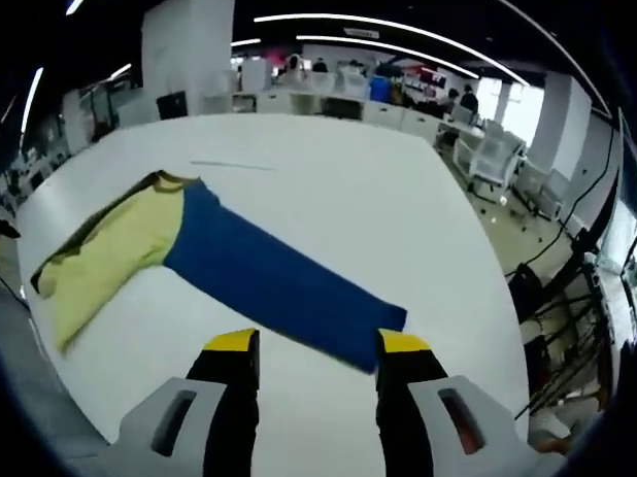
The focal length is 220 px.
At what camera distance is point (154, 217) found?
310 millimetres

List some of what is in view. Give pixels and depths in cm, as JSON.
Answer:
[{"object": "blue sleeve", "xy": [279, 282], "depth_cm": 24.8}]

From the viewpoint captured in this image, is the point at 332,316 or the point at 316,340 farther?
the point at 332,316

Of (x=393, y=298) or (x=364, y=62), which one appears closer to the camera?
(x=393, y=298)

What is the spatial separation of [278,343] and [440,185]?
1.720 ft

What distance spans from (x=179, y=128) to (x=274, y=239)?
959mm

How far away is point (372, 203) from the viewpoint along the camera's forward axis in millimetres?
395

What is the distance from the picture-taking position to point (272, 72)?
79.25 inches

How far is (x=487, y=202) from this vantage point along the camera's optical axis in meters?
2.086

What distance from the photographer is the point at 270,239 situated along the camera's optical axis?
0.300 meters

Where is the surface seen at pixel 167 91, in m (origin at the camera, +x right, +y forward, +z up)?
(-2.024, 1.891, 1.975)

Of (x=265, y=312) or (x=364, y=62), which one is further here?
(x=364, y=62)

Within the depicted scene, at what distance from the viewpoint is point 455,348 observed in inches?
7.62

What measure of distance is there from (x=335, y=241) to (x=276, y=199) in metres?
0.141

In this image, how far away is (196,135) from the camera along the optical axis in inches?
27.16

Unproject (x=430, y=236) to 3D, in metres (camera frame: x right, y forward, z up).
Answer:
(0.190, 0.338, 0.003)

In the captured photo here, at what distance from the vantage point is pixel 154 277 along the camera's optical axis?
23.2cm

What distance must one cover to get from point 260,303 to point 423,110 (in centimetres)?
244.7
